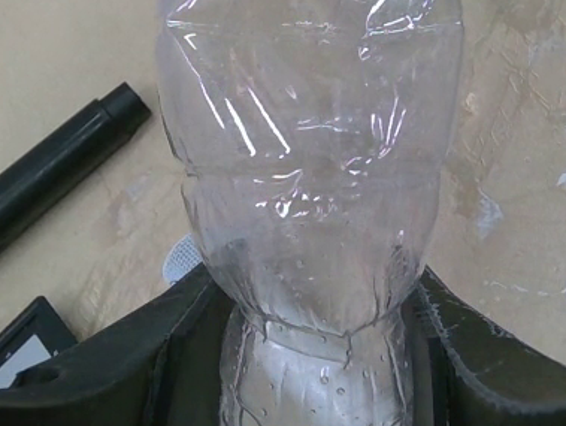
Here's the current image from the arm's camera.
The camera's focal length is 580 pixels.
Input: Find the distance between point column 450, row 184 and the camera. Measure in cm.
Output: Around 31.6 cm
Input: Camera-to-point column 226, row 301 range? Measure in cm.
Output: Around 12.9 cm
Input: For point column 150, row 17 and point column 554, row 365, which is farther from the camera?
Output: Point column 150, row 17
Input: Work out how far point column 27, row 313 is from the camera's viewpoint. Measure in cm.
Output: Around 34.5 cm
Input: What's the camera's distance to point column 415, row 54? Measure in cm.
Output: Around 9.3 cm
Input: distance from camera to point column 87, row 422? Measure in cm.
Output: Around 6.5 cm
